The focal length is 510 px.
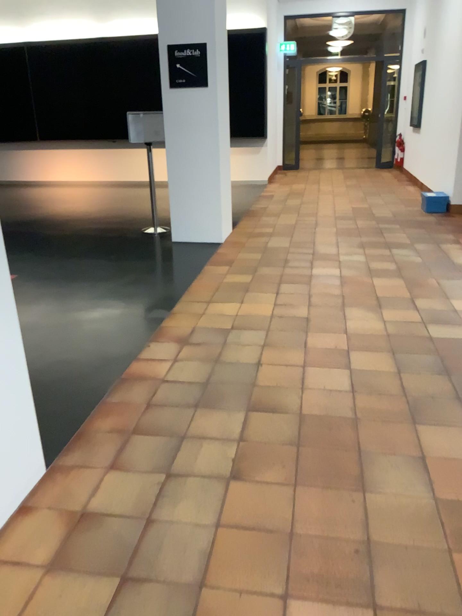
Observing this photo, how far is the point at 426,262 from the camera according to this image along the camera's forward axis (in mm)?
4723

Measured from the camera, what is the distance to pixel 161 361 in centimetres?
298

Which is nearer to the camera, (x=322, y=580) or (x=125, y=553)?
(x=322, y=580)

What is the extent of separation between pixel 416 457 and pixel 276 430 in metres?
0.59

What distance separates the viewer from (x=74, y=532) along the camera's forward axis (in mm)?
1752

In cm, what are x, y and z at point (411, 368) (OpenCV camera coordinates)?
(100, 37, 283)

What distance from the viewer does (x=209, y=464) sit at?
82.3 inches

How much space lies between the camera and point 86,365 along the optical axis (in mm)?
2943

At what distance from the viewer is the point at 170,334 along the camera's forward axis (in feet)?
10.9

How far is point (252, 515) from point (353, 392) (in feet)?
3.27

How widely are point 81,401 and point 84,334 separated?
2.85 feet

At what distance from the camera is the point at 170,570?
1.60 metres

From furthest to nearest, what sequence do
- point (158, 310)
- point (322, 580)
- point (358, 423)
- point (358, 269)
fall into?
1. point (358, 269)
2. point (158, 310)
3. point (358, 423)
4. point (322, 580)

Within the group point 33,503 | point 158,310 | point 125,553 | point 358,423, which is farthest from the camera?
point 158,310

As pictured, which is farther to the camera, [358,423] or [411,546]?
[358,423]

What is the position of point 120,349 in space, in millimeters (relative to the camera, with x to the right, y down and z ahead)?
(-672, 292, 3150)

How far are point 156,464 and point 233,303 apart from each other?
1904 millimetres

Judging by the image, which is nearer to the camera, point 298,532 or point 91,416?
point 298,532

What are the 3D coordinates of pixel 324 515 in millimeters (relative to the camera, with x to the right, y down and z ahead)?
(333, 751, 1805)

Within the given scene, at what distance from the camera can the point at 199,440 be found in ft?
7.38

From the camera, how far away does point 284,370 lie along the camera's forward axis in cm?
284

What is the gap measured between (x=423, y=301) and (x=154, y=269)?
2.36m

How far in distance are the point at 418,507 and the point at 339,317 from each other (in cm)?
182
